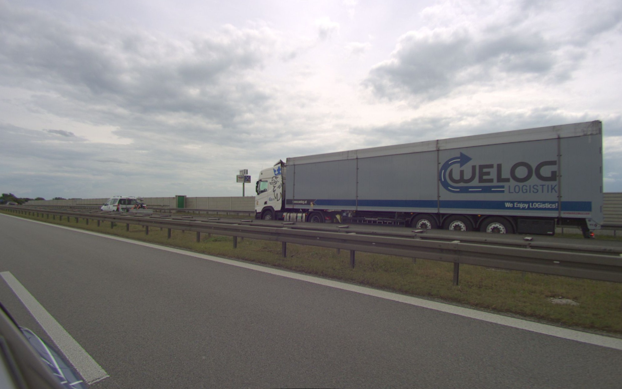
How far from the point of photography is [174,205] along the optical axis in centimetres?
4520

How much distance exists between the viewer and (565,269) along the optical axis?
13.2 feet

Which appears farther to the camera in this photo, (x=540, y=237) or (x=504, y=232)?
(x=504, y=232)

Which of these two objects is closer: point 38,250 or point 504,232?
point 504,232

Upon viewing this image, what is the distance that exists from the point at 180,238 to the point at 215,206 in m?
28.8

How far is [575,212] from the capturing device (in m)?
10.1

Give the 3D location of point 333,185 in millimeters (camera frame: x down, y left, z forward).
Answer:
(-403, -1357, 16266)

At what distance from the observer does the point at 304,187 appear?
17552 millimetres

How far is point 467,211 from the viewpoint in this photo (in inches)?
478

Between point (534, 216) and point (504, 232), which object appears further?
point (534, 216)

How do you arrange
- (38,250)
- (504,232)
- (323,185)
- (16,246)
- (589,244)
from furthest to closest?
(323,185), (16,246), (38,250), (504,232), (589,244)

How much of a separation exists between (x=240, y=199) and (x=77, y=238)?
24.1 m

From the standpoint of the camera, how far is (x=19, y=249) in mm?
9607

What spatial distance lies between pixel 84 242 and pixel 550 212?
15.5 metres

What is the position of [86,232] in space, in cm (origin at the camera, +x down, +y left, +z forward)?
(173, 996, 1461)

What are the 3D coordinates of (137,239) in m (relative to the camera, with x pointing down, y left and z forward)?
(1.63, 6.20, 11.89)

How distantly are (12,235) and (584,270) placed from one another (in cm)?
1863

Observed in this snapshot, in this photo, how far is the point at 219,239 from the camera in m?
11.9

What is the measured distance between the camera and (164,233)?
45.2 ft

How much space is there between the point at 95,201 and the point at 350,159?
69.8 meters

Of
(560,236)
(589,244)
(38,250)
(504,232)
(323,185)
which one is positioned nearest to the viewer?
(589,244)

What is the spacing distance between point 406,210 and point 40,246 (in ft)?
43.5

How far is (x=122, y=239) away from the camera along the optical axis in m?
12.2
